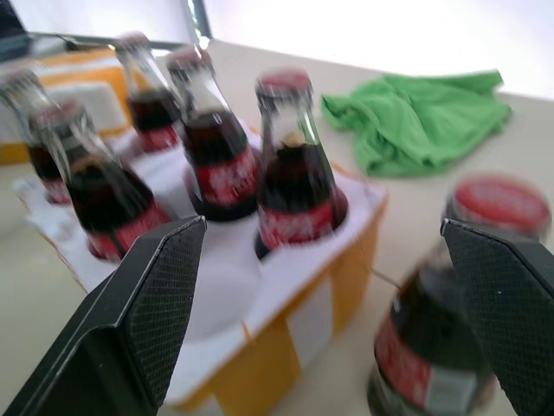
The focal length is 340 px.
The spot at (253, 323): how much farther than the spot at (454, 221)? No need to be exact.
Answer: Approx. 7 centimetres
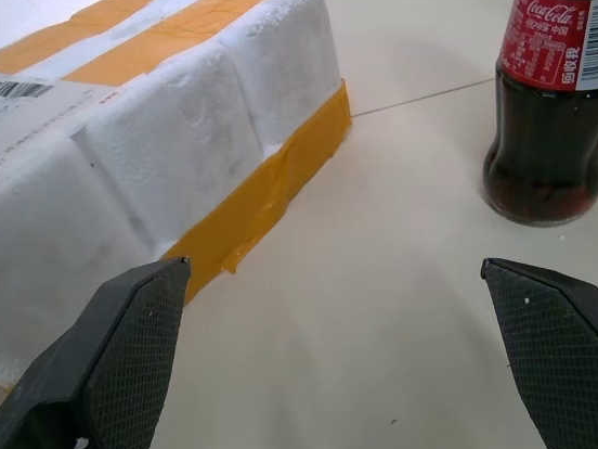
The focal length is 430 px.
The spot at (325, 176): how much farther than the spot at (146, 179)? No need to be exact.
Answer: Approx. 9 centimetres
